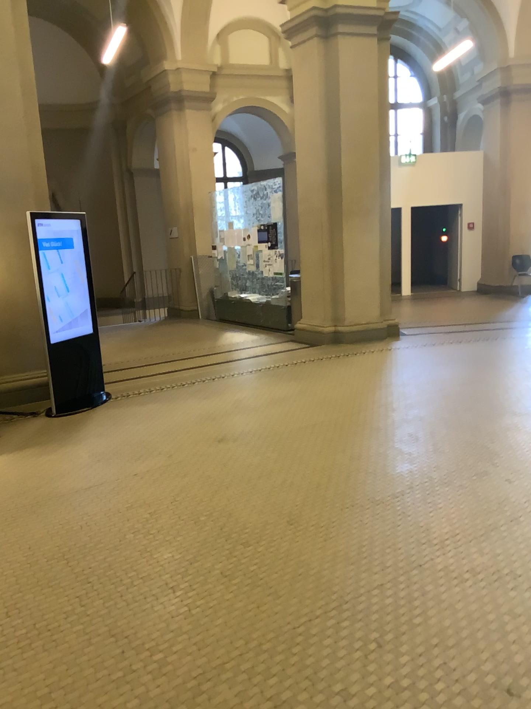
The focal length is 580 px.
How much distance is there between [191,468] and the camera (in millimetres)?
3918

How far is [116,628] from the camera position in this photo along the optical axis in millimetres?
2320

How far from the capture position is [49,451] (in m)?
4.36

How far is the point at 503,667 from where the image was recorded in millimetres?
2020

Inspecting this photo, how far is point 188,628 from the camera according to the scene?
230cm

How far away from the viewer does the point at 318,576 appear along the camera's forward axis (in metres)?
2.60

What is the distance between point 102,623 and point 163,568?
16.8 inches

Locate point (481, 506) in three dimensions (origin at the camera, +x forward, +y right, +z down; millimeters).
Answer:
(3178, 1179, 869)

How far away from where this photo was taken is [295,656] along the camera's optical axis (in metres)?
2.12

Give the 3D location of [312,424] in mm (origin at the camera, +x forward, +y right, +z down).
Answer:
(4695, 387, 618)

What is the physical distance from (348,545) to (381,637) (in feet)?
2.19

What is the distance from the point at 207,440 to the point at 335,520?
156cm

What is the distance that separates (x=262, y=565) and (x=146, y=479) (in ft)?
4.28

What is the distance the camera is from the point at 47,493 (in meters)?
3.64

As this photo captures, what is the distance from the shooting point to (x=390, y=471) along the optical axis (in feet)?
12.2

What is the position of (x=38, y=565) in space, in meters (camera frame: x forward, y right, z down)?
(2.82, -1.09, 1.05)
